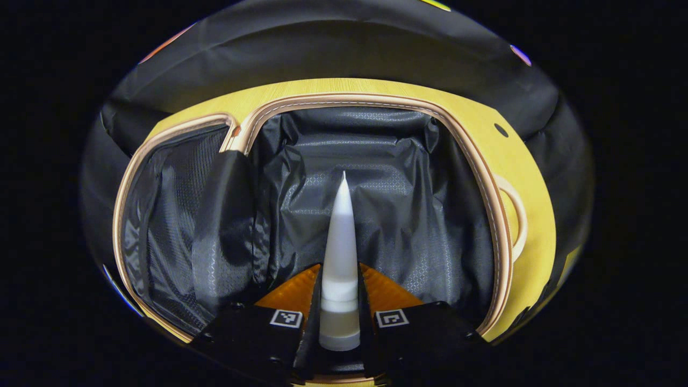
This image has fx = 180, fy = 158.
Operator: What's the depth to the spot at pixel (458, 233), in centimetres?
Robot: Depth: 13.7 centimetres.
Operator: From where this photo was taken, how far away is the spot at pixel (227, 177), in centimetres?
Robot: I'd say 9.9 centimetres.
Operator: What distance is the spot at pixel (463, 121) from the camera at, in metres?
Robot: 0.253 metres.
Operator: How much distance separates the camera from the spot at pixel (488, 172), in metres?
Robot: Roughly 0.109 metres.
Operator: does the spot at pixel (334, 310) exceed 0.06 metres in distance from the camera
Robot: yes
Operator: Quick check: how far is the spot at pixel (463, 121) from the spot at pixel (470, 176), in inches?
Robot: That's roughly 9.3 inches.
